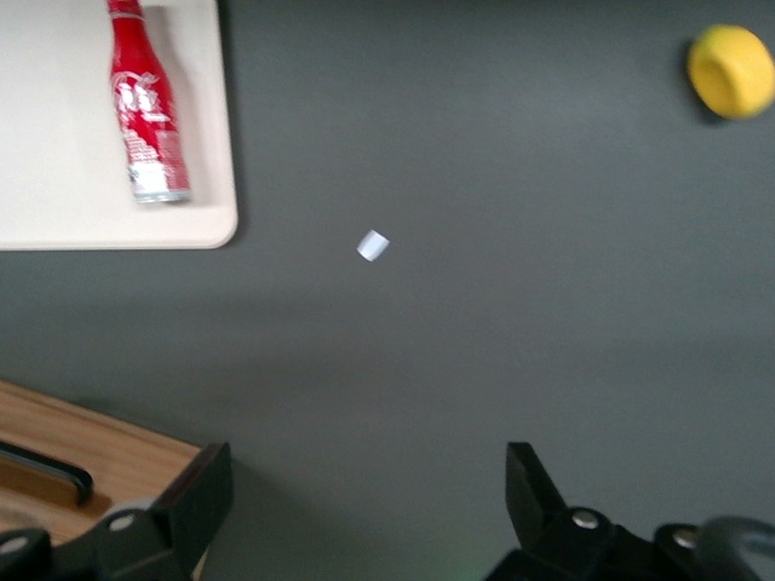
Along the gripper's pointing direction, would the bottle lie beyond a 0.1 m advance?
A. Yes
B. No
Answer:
A
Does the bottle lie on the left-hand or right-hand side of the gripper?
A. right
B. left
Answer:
B
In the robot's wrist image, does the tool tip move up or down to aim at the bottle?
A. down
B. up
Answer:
B
